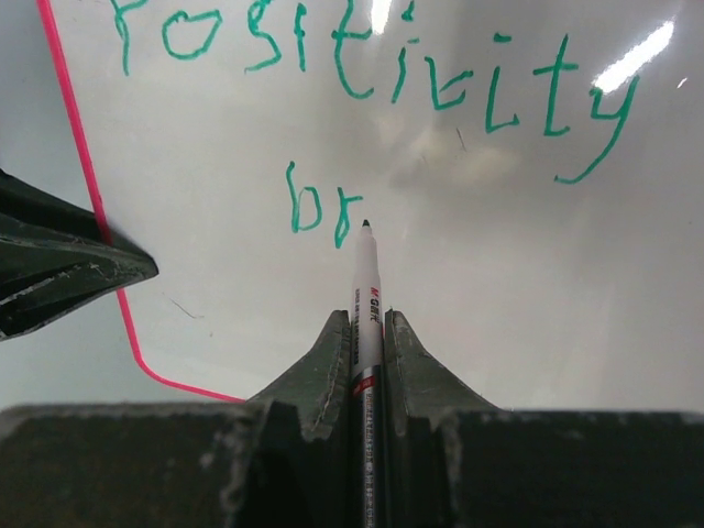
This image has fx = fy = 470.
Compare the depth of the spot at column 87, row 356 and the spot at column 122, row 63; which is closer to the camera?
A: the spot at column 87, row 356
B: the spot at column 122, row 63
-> B
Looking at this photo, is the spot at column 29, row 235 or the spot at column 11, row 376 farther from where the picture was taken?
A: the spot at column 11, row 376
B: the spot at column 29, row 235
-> A
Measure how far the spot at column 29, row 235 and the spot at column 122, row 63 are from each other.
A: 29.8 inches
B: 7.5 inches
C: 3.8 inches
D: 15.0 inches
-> C
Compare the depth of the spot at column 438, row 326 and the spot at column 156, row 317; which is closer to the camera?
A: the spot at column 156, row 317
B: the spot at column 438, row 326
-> B
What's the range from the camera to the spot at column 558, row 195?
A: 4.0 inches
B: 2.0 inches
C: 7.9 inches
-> C
